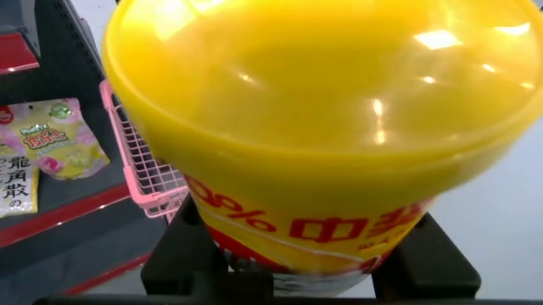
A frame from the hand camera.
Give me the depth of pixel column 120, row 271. In camera coordinates, pixel column 120, row 271 has a depth of 0.980 m.
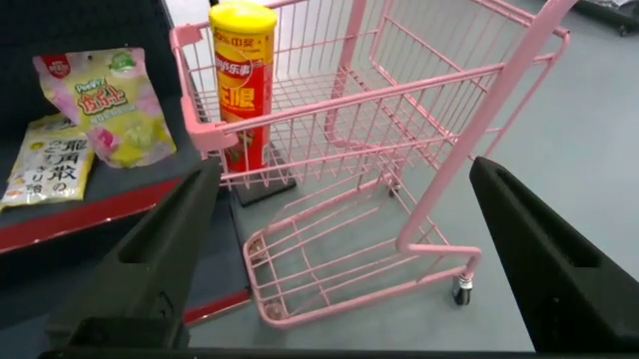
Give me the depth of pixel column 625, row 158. In camera coordinates, pixel column 625, row 158 has a depth of 1.445 m.
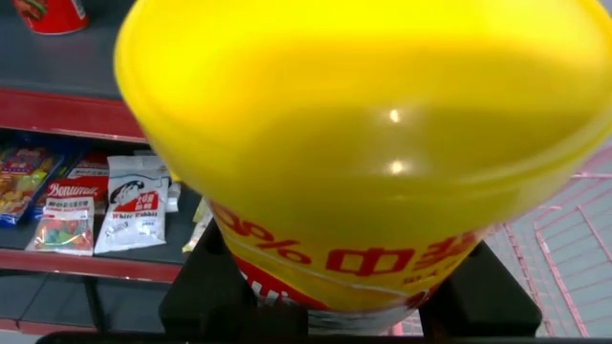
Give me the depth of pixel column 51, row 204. In camera coordinates, pixel column 51, row 204 has a depth of 0.659 m.
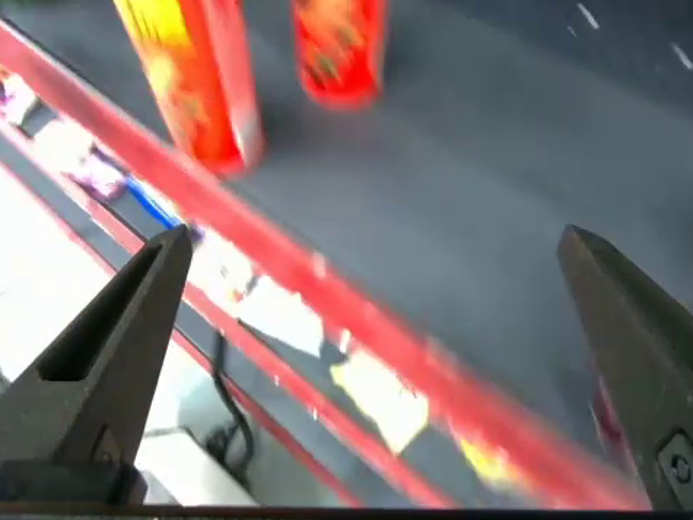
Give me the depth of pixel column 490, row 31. In camera coordinates, pixel column 490, row 31 has a depth of 0.446 m.
